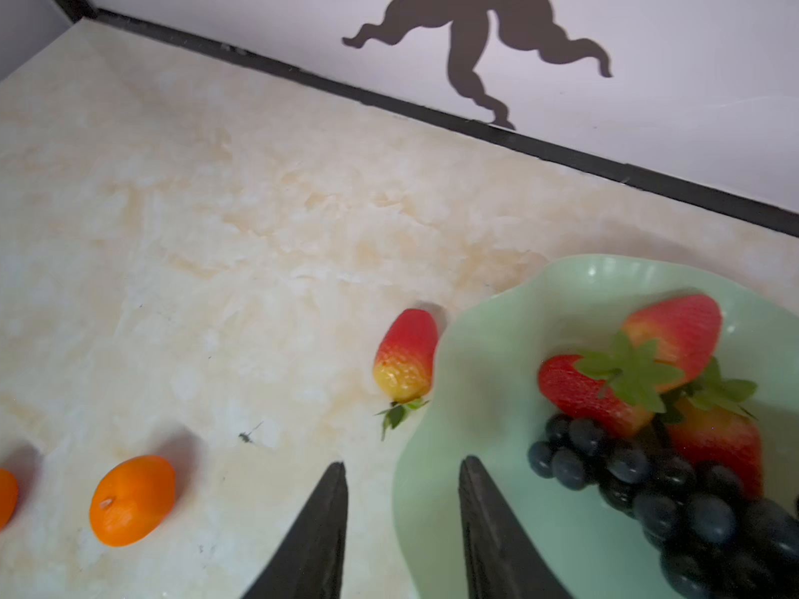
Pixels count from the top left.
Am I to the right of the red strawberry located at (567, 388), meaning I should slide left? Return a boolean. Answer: False
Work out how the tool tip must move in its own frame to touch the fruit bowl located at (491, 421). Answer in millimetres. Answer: Shift 53 millimetres right, 66 millimetres down and 78 millimetres forward.
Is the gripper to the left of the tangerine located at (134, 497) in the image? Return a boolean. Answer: False
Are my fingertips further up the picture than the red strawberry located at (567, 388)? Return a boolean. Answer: False.
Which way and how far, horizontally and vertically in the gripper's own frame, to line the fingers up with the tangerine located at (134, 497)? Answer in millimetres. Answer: The sideways and vertical offset from the gripper's axis to the tangerine located at (134, 497) is 148 millimetres left and 98 millimetres down.
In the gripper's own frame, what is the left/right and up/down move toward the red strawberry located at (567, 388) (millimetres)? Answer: Go 95 millimetres right and 47 millimetres down.
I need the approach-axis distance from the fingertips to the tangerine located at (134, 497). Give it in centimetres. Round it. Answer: The tangerine located at (134, 497): 6 centimetres.
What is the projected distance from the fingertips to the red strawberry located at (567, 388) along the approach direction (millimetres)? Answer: Close to 82 millimetres.
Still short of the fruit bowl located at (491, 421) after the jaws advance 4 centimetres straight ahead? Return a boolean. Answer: True
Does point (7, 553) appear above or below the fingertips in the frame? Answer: Point (7, 553) appears below the fingertips in the frame.
